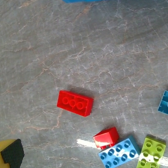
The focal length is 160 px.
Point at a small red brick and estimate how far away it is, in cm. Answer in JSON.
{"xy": [106, 137], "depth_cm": 25.3}
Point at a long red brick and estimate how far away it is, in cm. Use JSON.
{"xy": [74, 103], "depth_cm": 28.8}
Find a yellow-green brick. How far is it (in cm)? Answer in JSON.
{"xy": [150, 159], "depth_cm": 24.8}
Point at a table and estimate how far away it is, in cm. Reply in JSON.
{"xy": [90, 51], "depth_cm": 29.8}
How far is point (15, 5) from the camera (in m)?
0.379
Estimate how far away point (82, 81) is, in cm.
30.5
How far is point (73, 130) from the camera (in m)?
0.314
